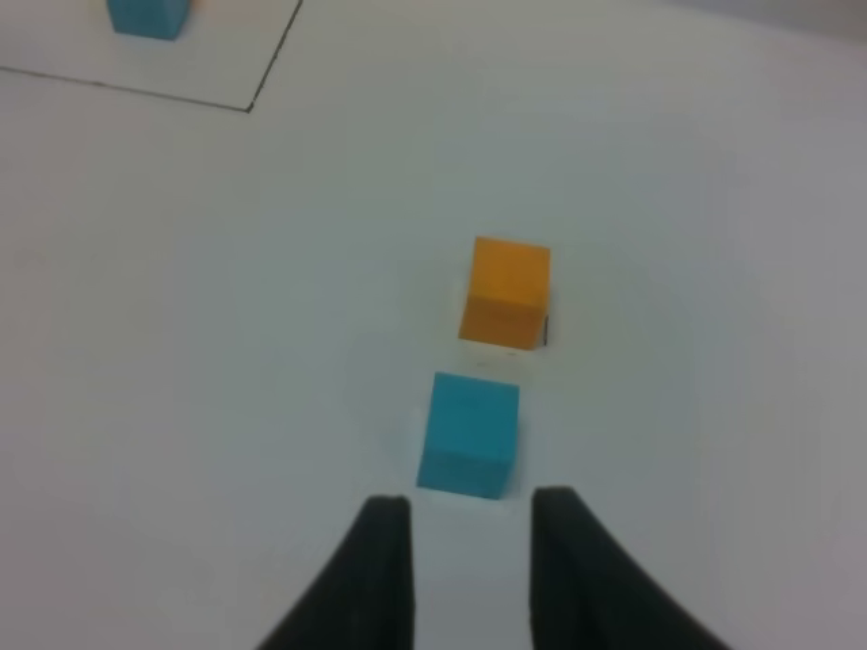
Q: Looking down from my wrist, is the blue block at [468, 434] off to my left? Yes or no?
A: No.
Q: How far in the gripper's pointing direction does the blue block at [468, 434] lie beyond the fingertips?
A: About 0.215 m, forward only.
